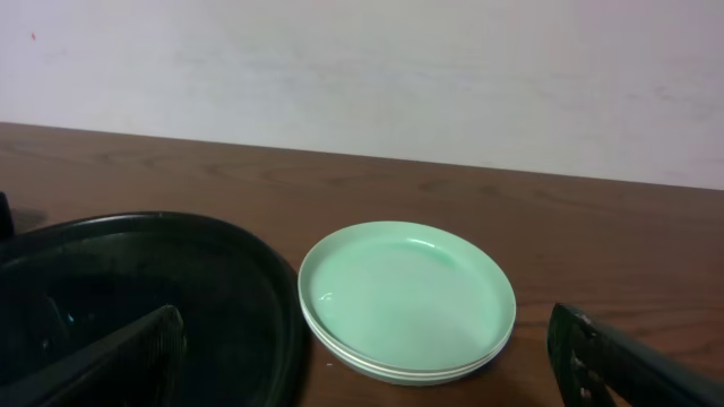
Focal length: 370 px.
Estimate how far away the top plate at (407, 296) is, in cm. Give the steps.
Physical size ≈ 18.4 cm
Edges: (300, 296), (514, 296)
Size in pixels = 514 − 300 = 214 px
Distance from the camera = focal length × physical size / size in pixels = 370 × 18.4 / 214 = 31.8 cm
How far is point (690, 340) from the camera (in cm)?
30.8
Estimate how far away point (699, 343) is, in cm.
30.6
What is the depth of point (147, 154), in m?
0.608
